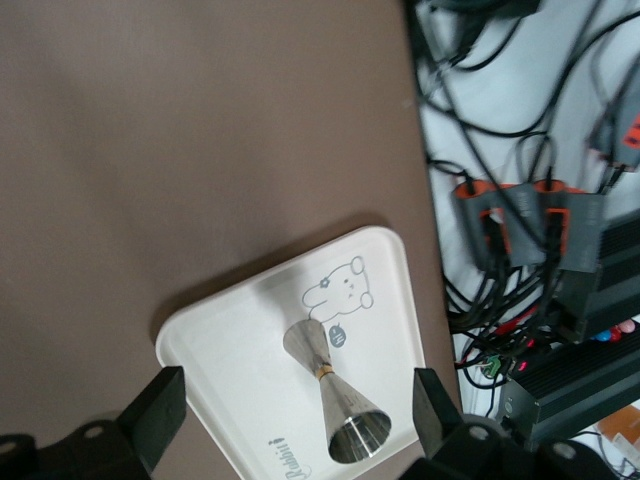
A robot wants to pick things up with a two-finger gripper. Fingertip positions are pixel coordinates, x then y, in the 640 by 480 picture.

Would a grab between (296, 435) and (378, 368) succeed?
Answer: Yes

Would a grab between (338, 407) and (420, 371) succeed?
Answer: No

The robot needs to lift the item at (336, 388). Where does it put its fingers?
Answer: [[302, 434], [382, 381]]

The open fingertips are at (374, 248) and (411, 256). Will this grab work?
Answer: No

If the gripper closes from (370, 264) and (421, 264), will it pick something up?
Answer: Yes

